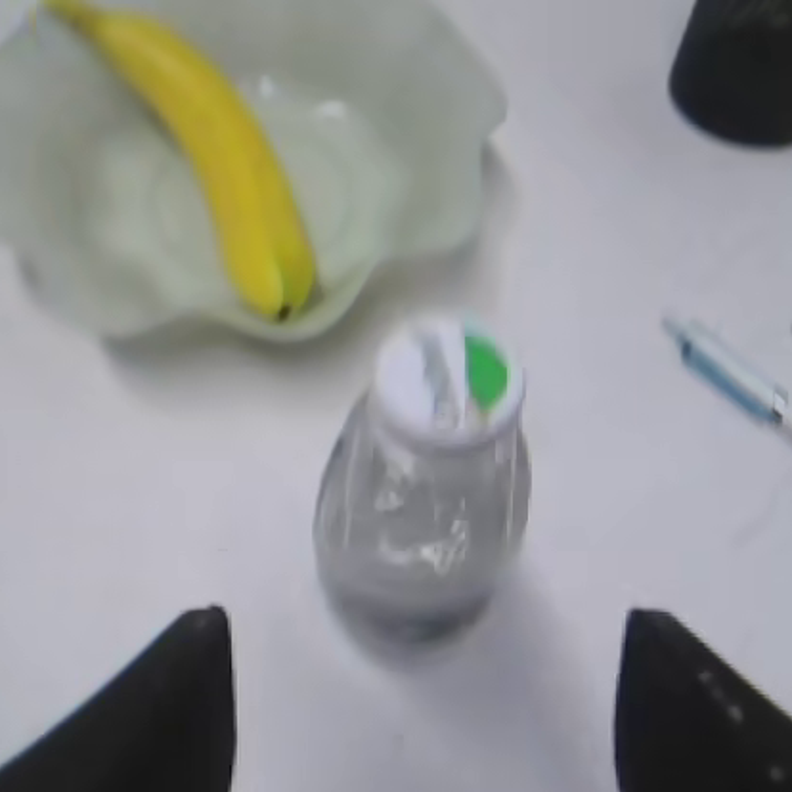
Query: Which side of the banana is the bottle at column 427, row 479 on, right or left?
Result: Right
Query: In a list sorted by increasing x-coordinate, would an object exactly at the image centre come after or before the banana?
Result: After
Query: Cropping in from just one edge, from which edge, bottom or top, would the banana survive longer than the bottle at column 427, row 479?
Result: Bottom
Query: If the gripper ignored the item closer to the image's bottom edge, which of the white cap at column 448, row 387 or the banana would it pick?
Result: The banana
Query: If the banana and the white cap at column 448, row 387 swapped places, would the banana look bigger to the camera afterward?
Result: Yes
